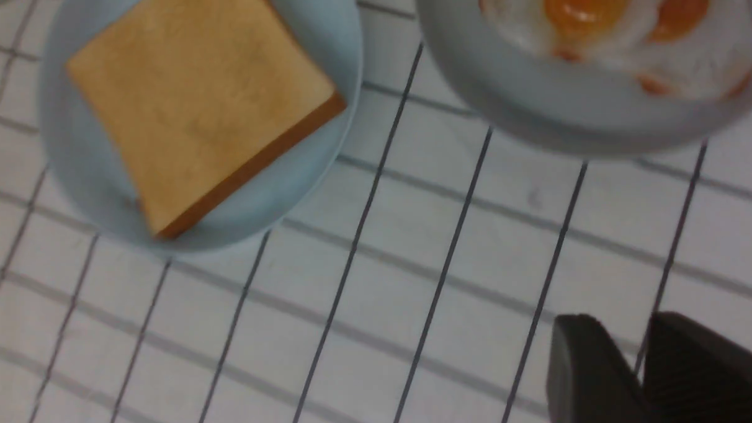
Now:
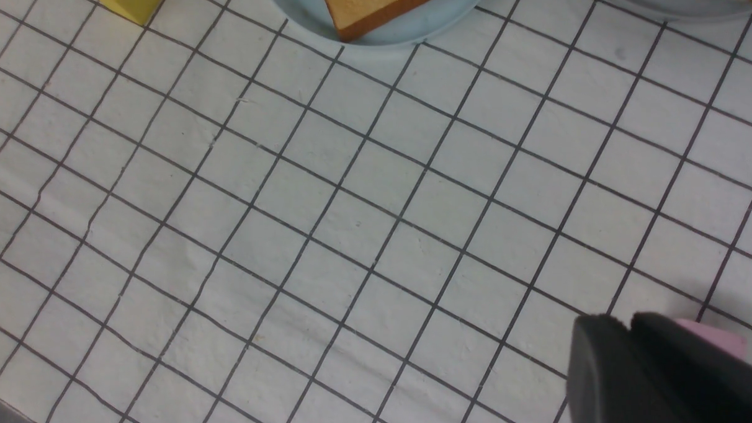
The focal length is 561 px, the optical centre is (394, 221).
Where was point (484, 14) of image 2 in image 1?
[349, 168]
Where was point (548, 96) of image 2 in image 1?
[446, 277]
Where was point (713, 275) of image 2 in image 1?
out of view
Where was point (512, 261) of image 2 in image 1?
out of view
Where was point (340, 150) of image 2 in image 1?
[192, 388]
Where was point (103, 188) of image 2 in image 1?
out of view
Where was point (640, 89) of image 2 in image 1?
[570, 249]
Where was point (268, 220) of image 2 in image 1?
out of view
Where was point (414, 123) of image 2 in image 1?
[280, 338]
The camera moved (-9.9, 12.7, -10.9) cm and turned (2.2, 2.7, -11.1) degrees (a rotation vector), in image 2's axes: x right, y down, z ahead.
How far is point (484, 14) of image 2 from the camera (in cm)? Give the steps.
Same point in image 1: (349, 168)
Lens distortion: small
Without the rotation = (349, 168) rotated by (-2.2, -2.7, 11.1) degrees = (332, 179)
Shift in y = 179 - 14 = 165 px
Pixels from centre = 179 - 221 = -42 px
Depth = (focal length * move down - pixels from centre * move ahead) / shift = (561 * 12.7 - (-42) * (-10.9)) / 165 = (7124.7 - 457.8) / 165 = 6666.9 / 165 = 40.4 cm
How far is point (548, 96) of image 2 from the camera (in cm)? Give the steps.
Same point in image 1: (446, 277)
Lens distortion: small
Without the rotation = (446, 277) rotated by (-2.2, -2.7, 11.1) degrees = (406, 305)
Shift in y = 305 - 96 = 209 px
Pixels from centre = 305 - 221 = 84 px
Depth = (focal length * move down - pixels from centre * move ahead) / shift = (561 * 12.7 - 84 * (-10.9)) / 209 = (7124.7 - (-915.6)) / 209 = 8040.3 / 209 = 38.5 cm
